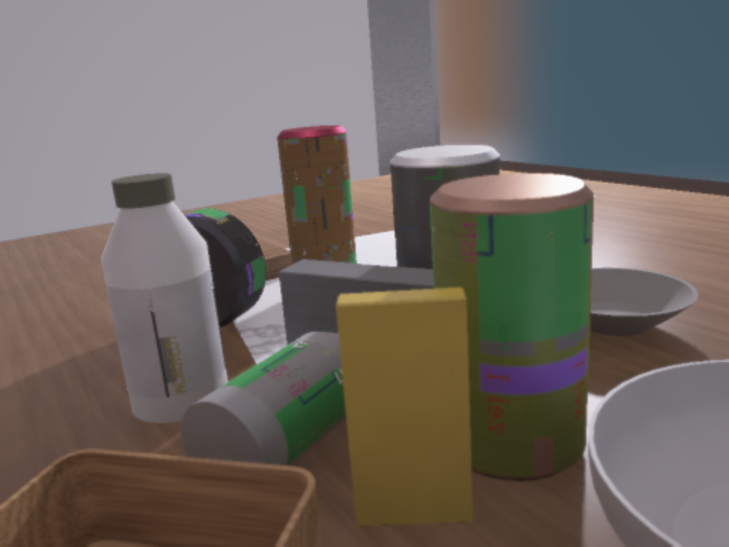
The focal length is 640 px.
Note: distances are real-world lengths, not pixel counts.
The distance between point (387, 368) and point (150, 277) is 14.9 cm.
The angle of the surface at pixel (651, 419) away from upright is 29 deg.
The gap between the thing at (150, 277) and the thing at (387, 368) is 12.3 cm.
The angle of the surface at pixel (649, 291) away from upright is 49 deg.
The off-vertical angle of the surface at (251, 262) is 10 deg.
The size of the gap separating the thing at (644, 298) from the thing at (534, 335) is 8.2 cm.
